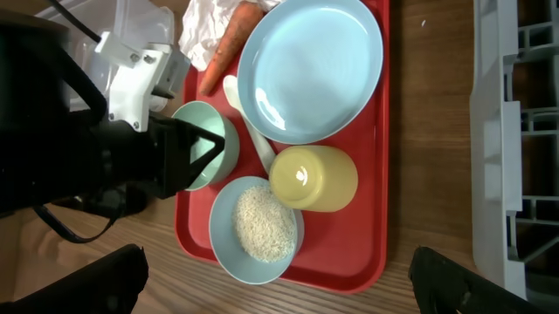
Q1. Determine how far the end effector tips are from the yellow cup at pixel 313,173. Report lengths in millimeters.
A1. Estimated at 154 mm.

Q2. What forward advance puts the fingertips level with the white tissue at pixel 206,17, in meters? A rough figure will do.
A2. Close to 0.39 m.

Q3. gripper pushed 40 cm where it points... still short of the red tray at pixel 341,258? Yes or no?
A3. No.

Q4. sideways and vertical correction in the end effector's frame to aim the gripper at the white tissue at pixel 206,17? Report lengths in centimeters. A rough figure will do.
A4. Shift 11 cm to the left and 8 cm up.

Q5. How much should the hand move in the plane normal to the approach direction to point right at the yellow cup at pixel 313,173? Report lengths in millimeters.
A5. The alignment correction needed for the yellow cup at pixel 313,173 in gripper coordinates is 30 mm to the right and 43 mm down.

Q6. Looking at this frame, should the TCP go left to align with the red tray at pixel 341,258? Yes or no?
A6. No.

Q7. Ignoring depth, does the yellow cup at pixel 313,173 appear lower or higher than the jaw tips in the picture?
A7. The yellow cup at pixel 313,173 is higher in the picture.

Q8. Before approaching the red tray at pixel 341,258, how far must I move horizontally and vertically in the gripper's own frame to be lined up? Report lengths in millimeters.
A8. In the gripper's own frame, pointing the fingers straight at the red tray at pixel 341,258 calls for a shift of 70 mm to the right and 160 mm down.

